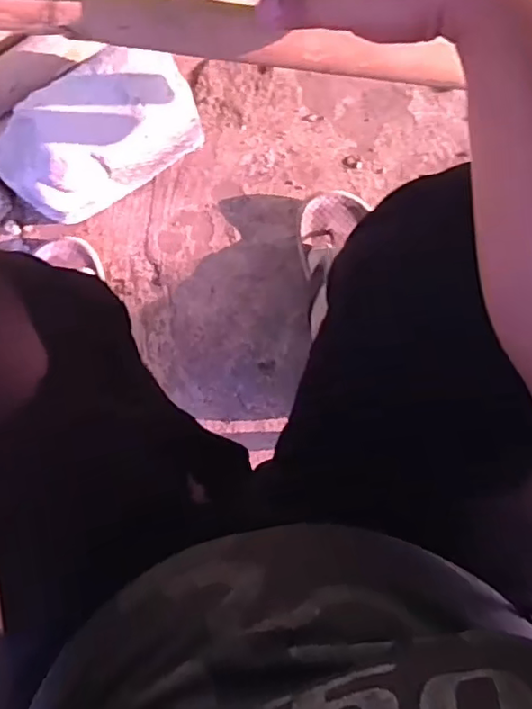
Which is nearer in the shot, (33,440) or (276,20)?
(276,20)

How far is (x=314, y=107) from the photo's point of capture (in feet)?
2.50

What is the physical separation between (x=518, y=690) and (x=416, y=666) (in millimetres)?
40

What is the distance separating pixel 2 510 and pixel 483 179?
337mm

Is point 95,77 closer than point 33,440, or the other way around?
point 33,440

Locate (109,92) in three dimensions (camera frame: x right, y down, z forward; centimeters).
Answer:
(-16.2, -27.2, 55.8)

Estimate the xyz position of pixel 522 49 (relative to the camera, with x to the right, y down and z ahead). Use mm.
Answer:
(120, -143, 258)

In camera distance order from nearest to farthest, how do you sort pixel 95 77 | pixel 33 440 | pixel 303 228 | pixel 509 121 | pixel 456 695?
pixel 456 695, pixel 509 121, pixel 33 440, pixel 95 77, pixel 303 228

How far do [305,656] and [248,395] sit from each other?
1.725ft

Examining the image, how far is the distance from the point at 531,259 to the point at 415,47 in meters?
0.18

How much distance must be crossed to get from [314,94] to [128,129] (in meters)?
0.31

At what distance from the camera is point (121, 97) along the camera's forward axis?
56.0 cm

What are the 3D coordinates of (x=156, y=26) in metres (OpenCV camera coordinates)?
(-0.067, -0.202, 0.328)

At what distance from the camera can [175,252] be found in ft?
2.53

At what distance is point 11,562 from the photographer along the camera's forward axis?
0.35 m

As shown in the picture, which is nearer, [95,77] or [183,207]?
[95,77]

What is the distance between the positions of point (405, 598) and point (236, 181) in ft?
1.93

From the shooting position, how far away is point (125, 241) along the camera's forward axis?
0.77 metres

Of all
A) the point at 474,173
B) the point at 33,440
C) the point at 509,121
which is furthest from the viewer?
the point at 33,440

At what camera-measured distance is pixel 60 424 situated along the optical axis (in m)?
0.38

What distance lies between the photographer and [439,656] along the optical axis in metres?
0.28

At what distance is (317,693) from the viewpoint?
26.0cm

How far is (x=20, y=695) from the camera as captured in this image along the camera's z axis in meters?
0.34
